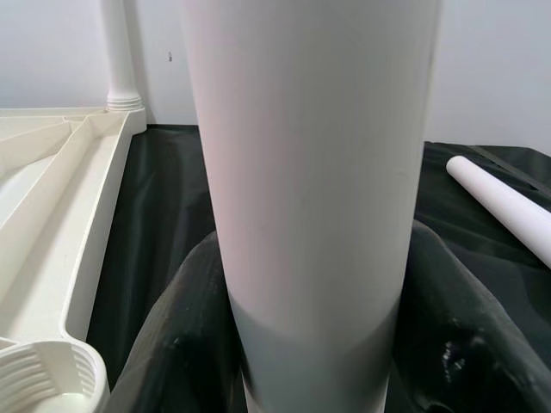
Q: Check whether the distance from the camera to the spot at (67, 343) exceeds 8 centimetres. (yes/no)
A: yes
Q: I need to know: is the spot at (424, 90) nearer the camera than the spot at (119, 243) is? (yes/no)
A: yes
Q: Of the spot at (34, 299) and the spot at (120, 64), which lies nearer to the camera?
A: spot at (34, 299)
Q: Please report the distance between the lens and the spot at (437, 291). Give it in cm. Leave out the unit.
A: 6
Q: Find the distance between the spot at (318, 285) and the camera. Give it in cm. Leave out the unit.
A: 6
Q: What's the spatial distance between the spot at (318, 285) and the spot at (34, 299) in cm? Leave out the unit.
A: 20
